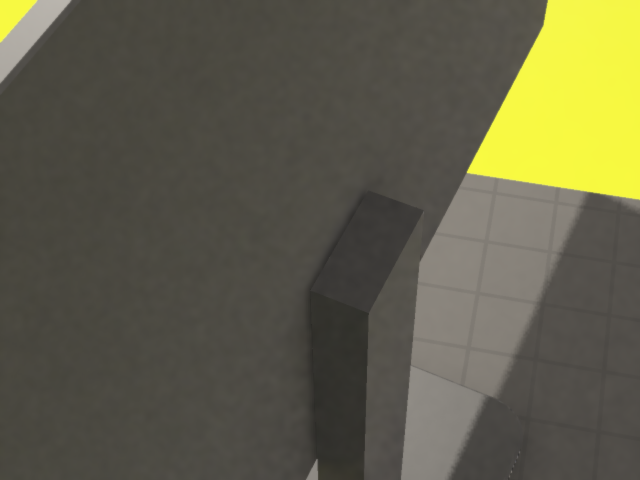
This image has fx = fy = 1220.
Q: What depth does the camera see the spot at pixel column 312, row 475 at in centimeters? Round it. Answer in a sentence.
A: The distance between the lens and the spot at pixel column 312, row 475 is 72 cm.
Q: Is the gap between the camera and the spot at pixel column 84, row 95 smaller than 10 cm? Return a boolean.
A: False
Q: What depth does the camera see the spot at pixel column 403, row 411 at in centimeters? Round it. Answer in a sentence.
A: The distance between the lens and the spot at pixel column 403, row 411 is 63 cm.
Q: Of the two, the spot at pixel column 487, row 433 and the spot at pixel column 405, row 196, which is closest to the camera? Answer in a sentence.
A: Of the spot at pixel column 487, row 433 and the spot at pixel column 405, row 196, the lower depth value goes to the spot at pixel column 405, row 196.
